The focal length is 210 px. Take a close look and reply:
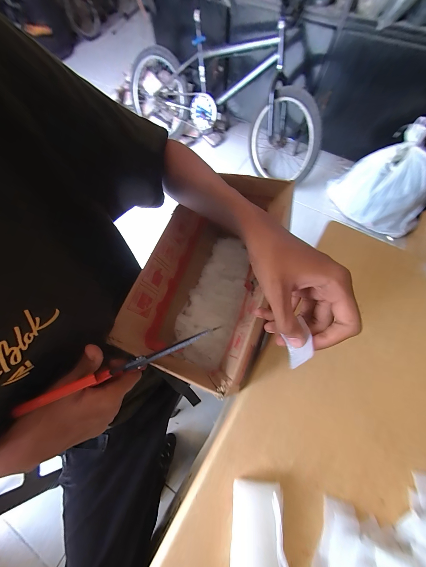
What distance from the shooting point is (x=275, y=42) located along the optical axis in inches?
39.63

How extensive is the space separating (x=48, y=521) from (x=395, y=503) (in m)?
1.21

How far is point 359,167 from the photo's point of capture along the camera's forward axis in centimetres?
113.0

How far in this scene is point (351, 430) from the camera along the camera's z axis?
0.892 ft

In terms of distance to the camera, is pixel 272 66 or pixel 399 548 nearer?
pixel 399 548

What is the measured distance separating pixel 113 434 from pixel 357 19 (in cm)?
173.3

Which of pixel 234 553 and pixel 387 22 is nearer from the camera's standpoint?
pixel 234 553

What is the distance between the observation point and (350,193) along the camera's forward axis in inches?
46.69

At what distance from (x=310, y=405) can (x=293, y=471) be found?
7.7 centimetres

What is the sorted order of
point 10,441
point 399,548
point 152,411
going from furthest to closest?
point 152,411
point 399,548
point 10,441

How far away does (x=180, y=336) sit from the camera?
0.43 meters

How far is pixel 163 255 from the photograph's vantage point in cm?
33.6

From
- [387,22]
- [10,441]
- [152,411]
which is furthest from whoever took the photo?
[387,22]

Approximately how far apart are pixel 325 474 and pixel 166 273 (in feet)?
1.11

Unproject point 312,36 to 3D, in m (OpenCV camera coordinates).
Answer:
(0.483, -1.202, 1.020)

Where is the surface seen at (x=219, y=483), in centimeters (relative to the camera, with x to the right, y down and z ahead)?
(0.8, 23.6, 24.8)

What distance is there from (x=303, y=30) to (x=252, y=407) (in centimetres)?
165.4

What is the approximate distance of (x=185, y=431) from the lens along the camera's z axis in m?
0.89

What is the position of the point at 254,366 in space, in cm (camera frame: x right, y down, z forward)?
(6.0, 11.8, 29.9)

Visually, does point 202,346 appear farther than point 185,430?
No

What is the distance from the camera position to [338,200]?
127.3cm

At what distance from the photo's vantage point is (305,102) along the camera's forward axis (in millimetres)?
976

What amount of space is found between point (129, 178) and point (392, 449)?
0.45 meters
